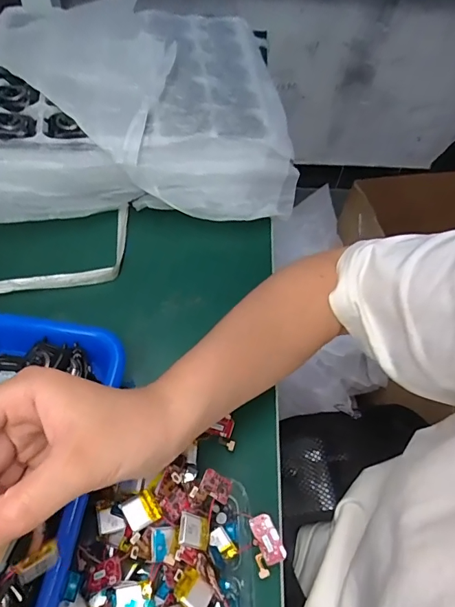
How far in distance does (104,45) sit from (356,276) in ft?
1.144

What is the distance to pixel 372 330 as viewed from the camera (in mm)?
319

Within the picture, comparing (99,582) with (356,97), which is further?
(356,97)

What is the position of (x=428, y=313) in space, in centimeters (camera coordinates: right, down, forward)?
(12.2, 0.8, 27.4)

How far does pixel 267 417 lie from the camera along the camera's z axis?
12.76 inches

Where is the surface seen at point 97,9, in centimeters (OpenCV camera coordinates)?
(-13.1, -28.8, 45.3)

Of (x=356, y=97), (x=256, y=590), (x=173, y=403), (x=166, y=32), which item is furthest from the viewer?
(x=356, y=97)

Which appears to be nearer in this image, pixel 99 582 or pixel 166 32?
pixel 99 582

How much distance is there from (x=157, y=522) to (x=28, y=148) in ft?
1.134

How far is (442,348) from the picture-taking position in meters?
0.264

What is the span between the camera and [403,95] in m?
1.017

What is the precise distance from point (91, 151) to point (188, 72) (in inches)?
5.93

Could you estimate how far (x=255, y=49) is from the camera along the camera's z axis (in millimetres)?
534

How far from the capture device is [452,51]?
0.907 m

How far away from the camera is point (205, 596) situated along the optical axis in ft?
0.748

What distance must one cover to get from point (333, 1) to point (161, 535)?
0.937 meters

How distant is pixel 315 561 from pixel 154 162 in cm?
40.5

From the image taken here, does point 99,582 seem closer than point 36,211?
Yes

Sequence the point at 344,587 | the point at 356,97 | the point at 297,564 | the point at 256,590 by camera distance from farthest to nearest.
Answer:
the point at 356,97
the point at 297,564
the point at 344,587
the point at 256,590

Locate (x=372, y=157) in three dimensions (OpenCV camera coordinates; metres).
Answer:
(0.373, -0.372, 1.206)

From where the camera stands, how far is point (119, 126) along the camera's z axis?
0.410m

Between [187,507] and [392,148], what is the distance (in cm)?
112.7

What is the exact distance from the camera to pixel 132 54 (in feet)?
1.498
